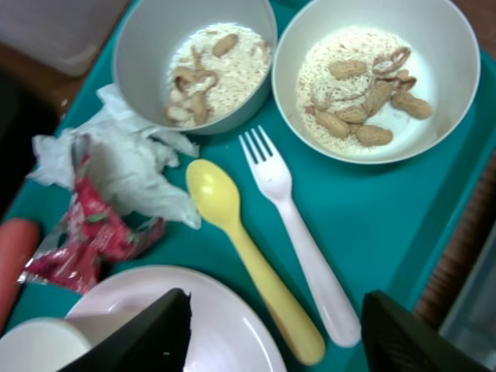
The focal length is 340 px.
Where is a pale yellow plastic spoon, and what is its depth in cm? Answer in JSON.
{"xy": [212, 187], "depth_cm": 24.4}
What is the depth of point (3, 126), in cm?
26.9
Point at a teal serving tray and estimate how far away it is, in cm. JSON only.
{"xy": [382, 210], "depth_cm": 22.9}
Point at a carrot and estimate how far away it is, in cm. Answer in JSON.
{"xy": [14, 239], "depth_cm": 26.4}
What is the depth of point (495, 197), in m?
0.216
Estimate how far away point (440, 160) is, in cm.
22.6
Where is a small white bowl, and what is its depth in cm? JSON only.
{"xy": [428, 22], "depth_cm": 21.1}
